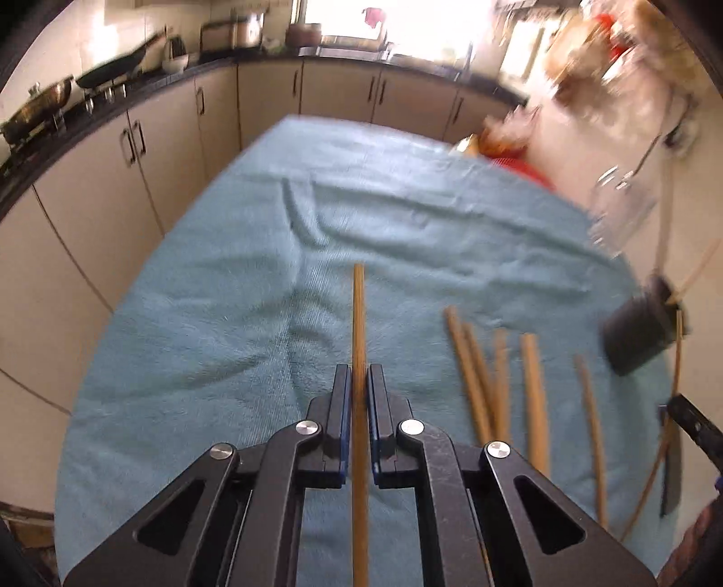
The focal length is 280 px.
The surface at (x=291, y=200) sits 261 mm from the camera.
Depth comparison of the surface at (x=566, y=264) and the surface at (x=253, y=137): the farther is the surface at (x=253, y=137).
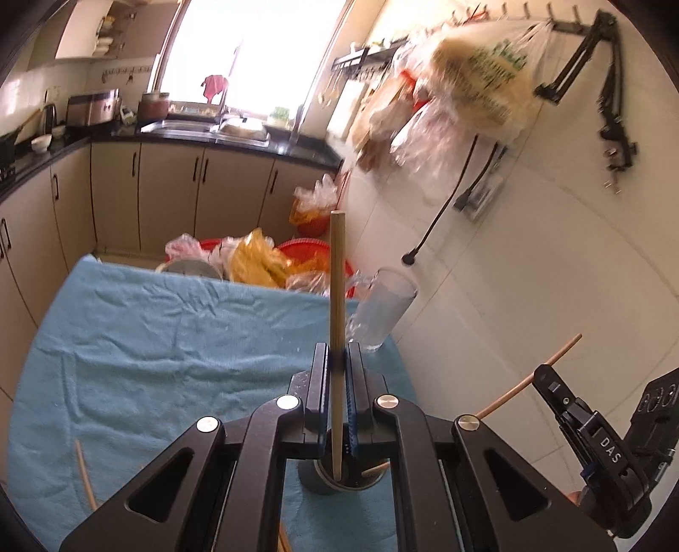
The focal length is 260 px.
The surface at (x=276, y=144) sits 1286 mm from the camera.
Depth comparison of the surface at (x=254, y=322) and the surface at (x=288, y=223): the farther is the surface at (x=288, y=223).
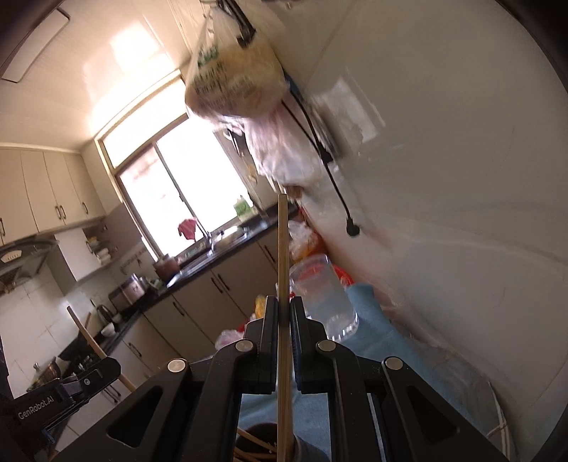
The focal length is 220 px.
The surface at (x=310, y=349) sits 82 mm from the camera.
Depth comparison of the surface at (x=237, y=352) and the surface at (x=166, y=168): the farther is the surface at (x=166, y=168).
